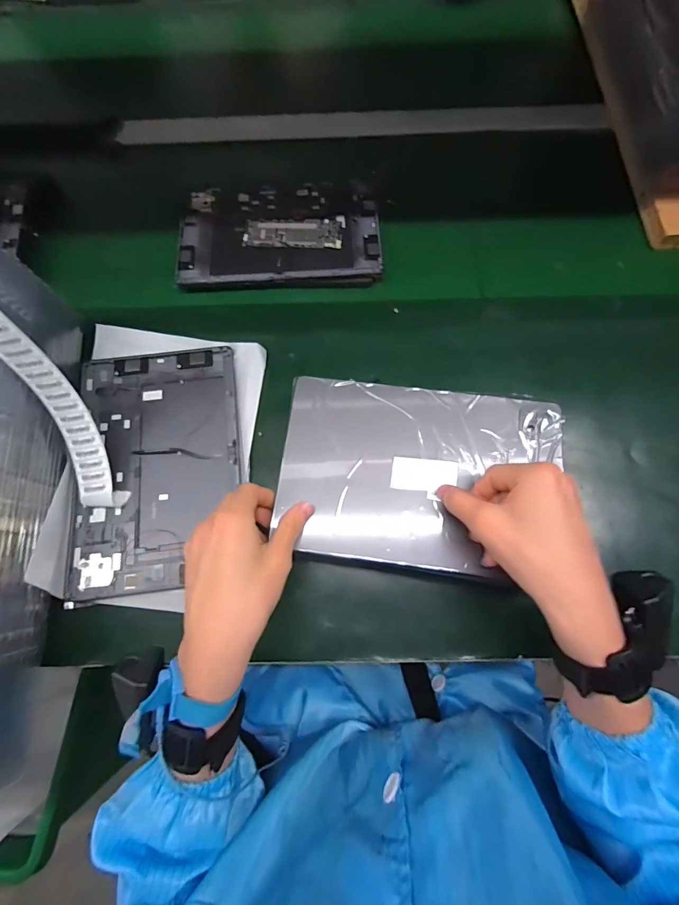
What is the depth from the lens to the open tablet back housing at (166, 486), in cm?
41.2
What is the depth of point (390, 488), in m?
0.350
